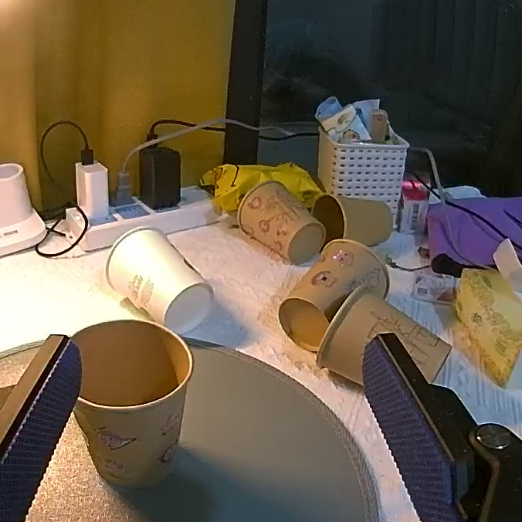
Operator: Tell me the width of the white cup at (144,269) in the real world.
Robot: Maybe 56 mm.
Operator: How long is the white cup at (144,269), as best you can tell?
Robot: Maybe 101 mm.
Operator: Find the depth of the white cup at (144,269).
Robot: That's 388 mm.
